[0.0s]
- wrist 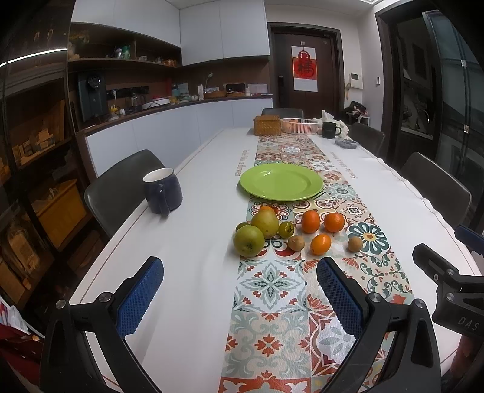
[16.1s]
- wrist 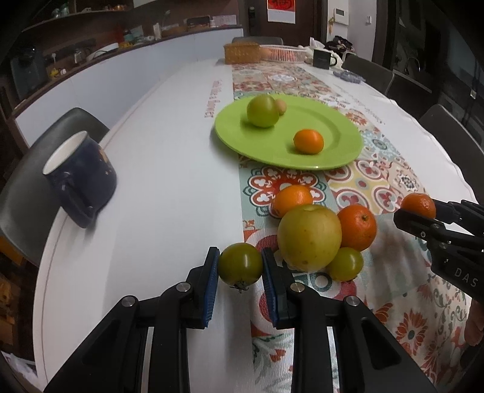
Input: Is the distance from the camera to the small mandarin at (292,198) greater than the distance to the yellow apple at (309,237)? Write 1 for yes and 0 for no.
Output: 1
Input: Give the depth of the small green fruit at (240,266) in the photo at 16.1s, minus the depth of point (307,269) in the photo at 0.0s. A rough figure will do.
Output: -16 cm
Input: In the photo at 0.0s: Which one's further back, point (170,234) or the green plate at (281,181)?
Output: the green plate at (281,181)
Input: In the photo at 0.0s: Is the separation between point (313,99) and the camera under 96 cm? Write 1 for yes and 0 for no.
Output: 0
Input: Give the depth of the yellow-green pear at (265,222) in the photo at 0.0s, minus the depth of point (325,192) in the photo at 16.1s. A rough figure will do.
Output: 12 cm
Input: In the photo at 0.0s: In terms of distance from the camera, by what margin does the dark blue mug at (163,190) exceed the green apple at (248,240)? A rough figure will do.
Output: ~10 cm
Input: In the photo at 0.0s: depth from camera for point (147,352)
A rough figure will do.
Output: ~16 cm
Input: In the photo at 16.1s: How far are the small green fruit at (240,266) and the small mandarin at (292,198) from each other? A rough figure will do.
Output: ~8 cm
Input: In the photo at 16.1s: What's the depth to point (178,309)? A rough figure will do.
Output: ~6 cm
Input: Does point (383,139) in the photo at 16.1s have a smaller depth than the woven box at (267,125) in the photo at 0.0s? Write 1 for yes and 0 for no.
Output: 1
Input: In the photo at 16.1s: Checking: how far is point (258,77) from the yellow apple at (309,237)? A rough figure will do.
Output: ~55 cm
